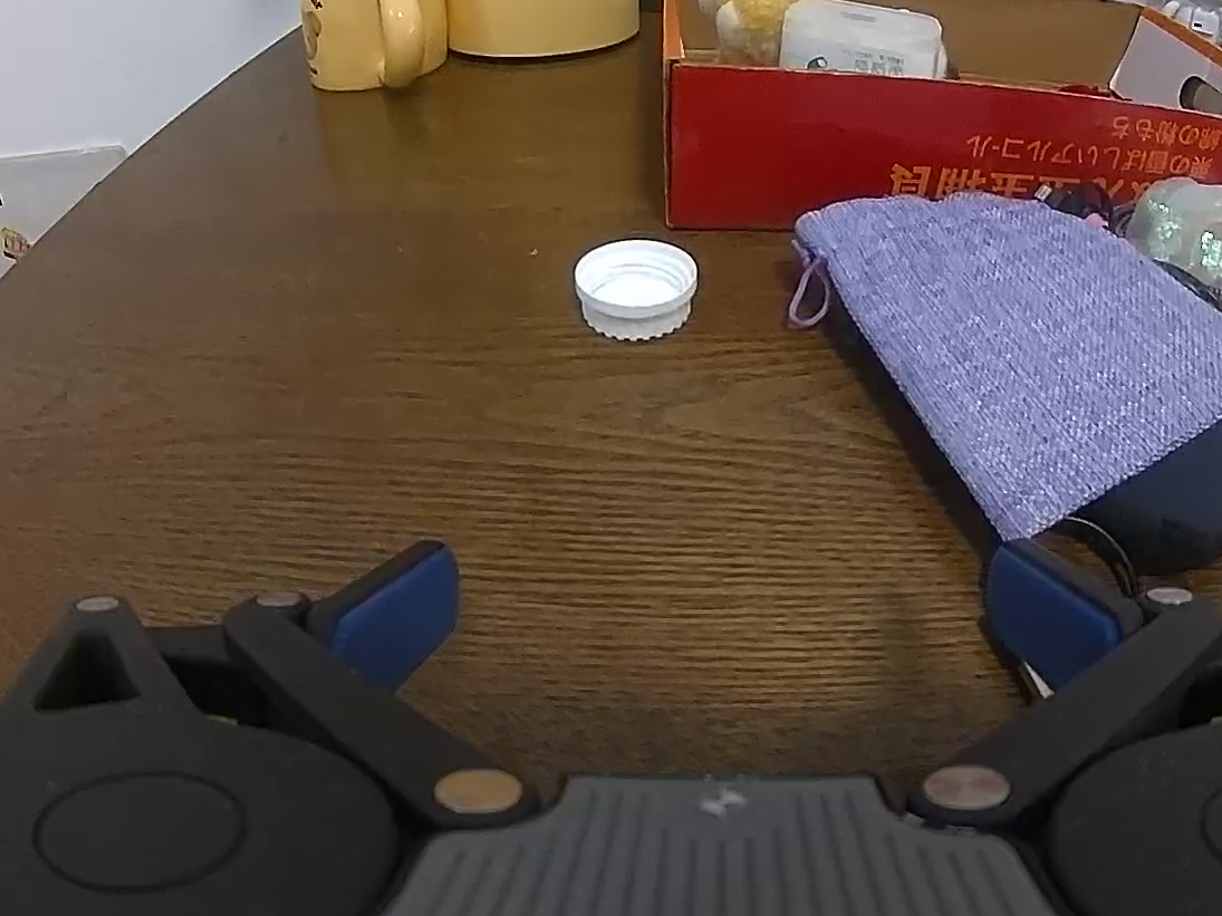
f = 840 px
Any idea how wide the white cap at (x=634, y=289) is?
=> about 3.9 cm
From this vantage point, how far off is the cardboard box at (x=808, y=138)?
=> about 31.2 cm
